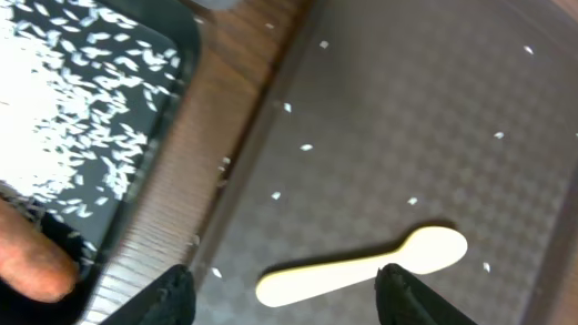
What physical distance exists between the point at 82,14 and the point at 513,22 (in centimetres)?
32.4

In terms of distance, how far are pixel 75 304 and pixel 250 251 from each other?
0.102m

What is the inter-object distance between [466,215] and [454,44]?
5.39 inches

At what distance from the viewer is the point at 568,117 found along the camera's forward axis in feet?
1.067

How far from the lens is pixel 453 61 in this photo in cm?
28.4

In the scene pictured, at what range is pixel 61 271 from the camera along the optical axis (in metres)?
0.186

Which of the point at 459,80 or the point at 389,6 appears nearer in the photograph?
the point at 389,6

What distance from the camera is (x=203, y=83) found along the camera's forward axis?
0.228 meters

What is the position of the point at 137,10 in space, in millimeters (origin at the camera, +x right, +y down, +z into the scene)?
(-90, -90, 208)

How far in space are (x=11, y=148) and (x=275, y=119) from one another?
15.3 centimetres

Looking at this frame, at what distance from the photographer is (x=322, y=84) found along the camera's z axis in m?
0.251

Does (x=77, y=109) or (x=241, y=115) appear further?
(x=241, y=115)

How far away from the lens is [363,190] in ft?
0.866

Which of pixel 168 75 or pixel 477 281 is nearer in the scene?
pixel 168 75

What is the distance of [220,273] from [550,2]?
34.5 centimetres

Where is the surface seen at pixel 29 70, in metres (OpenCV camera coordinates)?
(-0.144, -0.051, 0.195)

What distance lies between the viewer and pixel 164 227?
0.225 meters

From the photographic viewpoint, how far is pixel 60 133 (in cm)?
20.1

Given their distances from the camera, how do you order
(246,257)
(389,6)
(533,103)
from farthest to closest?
(533,103) > (389,6) > (246,257)

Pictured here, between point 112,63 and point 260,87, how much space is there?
9.0 centimetres

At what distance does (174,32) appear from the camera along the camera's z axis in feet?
0.689

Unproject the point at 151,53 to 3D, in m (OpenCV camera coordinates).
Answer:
(-0.083, -0.066, 0.214)

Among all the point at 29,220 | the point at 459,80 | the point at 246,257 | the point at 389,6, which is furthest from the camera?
the point at 459,80
